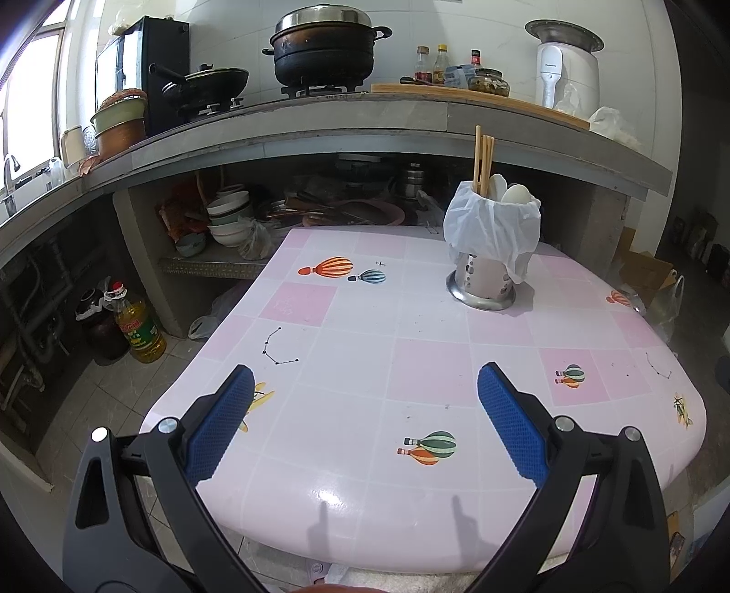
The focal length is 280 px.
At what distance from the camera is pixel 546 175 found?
0.68 meters

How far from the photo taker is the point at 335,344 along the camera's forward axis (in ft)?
1.15

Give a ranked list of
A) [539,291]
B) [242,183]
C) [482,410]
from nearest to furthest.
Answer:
[482,410] → [539,291] → [242,183]

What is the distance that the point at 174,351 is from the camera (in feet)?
3.07

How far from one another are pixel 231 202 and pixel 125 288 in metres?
0.61

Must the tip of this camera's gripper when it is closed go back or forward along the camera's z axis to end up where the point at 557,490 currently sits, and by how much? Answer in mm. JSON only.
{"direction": "back", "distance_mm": 90}

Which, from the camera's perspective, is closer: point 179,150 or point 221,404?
point 221,404

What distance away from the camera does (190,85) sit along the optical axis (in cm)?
51.6

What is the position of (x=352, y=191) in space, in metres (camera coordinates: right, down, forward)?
(-0.046, -0.326, 0.889)

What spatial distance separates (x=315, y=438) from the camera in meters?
0.24

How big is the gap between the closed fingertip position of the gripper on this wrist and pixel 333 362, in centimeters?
20.4

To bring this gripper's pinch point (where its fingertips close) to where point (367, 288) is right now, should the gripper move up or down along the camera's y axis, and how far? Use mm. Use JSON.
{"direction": "up", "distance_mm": 38}

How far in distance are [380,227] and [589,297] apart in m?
0.46

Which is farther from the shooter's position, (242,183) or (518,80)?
(242,183)

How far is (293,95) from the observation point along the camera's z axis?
0.65 m

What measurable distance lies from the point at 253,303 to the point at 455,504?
0.39 meters

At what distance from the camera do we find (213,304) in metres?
1.10

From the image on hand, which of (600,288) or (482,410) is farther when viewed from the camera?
(600,288)

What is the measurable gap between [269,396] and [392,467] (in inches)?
5.92

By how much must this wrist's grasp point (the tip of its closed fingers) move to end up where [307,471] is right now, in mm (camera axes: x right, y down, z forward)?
(-53, 128, 80)

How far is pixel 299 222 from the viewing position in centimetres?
77.2

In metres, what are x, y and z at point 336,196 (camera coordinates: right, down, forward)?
(-0.098, -0.303, 0.867)

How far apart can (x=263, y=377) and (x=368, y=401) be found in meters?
0.13

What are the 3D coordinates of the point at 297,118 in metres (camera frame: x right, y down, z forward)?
(-0.128, -0.318, 0.437)

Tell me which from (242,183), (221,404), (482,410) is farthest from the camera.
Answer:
(242,183)

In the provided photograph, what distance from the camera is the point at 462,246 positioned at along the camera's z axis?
0.36 meters

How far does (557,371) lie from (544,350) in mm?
39
